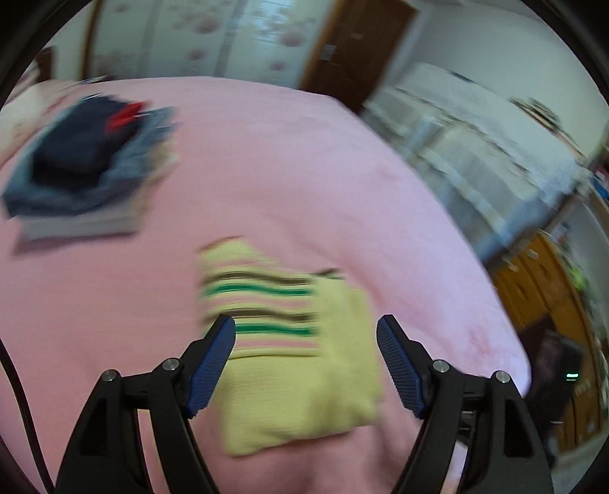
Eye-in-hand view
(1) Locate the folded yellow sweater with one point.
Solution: x=293, y=360
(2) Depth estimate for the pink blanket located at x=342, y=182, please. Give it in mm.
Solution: I'd say 515 mm.
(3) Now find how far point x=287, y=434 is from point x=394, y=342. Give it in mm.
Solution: approx 133 mm
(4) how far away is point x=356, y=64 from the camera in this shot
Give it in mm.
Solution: Its depth is about 1974 mm.
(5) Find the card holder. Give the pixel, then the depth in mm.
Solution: I can't find the card holder in this picture.
